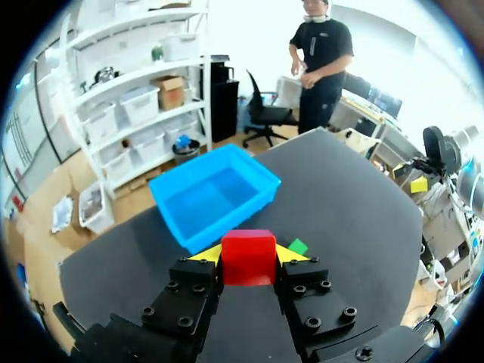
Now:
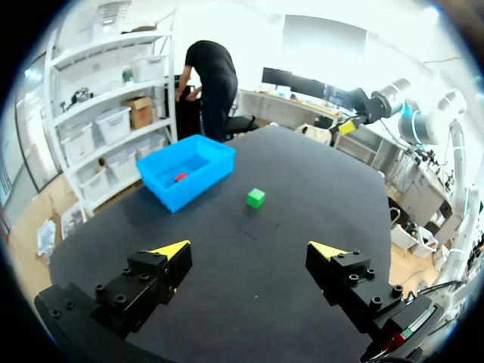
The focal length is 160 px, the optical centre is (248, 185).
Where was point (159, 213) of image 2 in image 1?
[176, 250]
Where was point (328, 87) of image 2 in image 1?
[374, 88]
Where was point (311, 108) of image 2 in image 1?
[355, 108]
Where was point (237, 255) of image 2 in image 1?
[261, 319]
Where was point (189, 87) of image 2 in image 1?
[227, 68]
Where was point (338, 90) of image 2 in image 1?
[384, 93]
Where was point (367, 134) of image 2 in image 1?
[407, 146]
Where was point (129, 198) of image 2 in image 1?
[142, 220]
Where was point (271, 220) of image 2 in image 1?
hidden
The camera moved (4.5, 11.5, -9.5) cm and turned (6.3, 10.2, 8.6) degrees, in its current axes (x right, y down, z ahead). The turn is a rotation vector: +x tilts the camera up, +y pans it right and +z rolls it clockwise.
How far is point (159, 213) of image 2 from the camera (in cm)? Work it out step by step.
Same point in image 1: (176, 250)
Lens distortion: too large to triangulate
Depth ≈ 31.9 cm
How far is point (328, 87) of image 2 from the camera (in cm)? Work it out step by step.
Same point in image 1: (374, 88)
Lens distortion: too large to triangulate
Depth ≈ 216.6 cm
